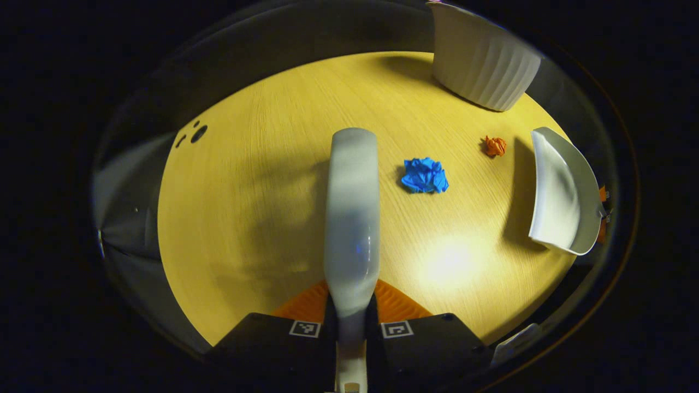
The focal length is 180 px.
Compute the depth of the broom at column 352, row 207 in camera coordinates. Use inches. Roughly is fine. 4 inches.
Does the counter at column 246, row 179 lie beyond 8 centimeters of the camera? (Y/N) Y
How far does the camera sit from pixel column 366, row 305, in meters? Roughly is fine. That's 0.09 meters.
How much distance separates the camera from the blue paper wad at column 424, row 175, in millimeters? 151 millimeters, roughly.
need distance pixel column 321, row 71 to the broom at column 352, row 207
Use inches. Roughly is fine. Looks like 13 inches.
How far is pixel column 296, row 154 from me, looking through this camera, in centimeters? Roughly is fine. I'd estimate 19 centimeters.
